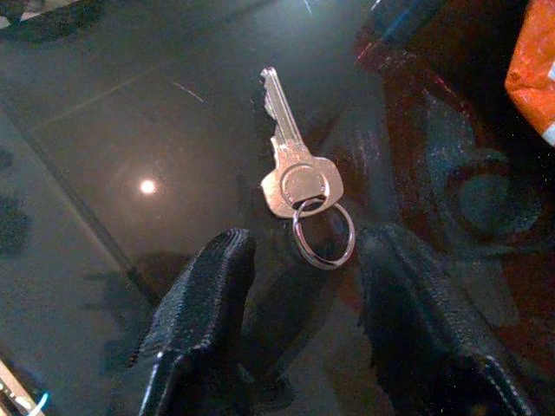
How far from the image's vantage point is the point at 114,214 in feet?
0.38

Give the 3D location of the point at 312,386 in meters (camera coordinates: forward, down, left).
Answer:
(0.113, 0.060, -0.012)

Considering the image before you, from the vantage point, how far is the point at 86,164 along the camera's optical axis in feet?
0.39

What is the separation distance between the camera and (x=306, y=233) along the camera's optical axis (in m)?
0.13

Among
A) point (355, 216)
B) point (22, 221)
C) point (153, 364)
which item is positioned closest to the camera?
point (153, 364)

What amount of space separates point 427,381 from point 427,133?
0.12m

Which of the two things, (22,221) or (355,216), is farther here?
(355,216)

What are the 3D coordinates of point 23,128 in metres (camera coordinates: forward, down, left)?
(0.115, -0.024, 0.083)

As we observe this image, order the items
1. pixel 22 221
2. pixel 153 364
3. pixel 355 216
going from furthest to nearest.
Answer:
pixel 355 216 → pixel 22 221 → pixel 153 364

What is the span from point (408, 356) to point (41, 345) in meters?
0.10

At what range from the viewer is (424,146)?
15.2cm

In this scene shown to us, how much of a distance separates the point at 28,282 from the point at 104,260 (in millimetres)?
21

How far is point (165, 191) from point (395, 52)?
0.12 metres

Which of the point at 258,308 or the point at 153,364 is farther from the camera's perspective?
the point at 258,308

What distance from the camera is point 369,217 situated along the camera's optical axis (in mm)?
137

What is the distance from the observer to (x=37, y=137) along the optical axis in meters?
0.12

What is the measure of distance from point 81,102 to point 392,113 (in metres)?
0.12

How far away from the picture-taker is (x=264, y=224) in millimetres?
126

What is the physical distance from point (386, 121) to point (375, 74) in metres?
0.02

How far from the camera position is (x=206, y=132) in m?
0.13

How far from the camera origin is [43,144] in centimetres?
11.6

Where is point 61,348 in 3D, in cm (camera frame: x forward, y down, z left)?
(10.1, 4.2, 6.2)

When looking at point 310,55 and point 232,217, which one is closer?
point 232,217
